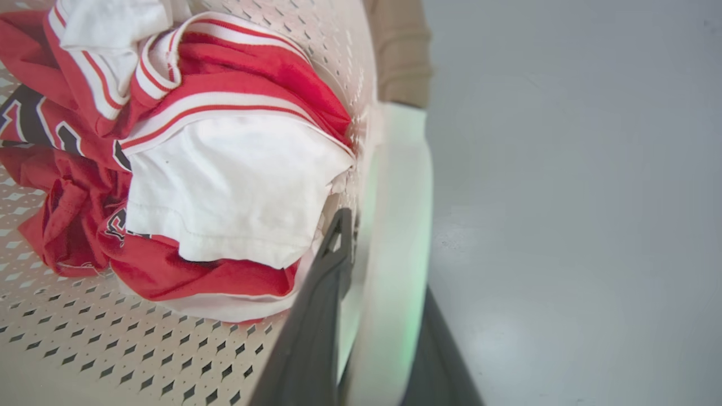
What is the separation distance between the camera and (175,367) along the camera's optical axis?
18.0cm

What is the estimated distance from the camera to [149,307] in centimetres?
20.4

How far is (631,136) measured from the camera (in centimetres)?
32.9

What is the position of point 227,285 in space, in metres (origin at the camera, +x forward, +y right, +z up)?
(0.182, -0.086, -0.056)

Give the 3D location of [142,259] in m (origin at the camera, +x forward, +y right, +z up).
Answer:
(0.182, -0.144, -0.040)

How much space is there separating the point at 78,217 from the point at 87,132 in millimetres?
70

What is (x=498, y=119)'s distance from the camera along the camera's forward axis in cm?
32.4

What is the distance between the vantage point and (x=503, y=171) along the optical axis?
1.128ft

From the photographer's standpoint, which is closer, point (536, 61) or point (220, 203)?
point (220, 203)

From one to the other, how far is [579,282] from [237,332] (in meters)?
0.316

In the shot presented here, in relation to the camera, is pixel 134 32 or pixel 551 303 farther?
pixel 551 303

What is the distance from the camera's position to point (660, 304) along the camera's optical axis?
10.36 inches

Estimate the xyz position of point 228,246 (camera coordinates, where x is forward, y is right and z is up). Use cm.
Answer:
(17.7, -8.3, -3.0)

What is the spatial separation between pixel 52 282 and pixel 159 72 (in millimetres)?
193

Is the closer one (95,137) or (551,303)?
(95,137)

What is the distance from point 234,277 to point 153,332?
0.078 m

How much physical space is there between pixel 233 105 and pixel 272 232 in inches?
3.10

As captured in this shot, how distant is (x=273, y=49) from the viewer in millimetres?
174

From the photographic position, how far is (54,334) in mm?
182

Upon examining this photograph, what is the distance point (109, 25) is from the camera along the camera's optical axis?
5.92 inches

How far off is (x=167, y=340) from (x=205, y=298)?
42 millimetres
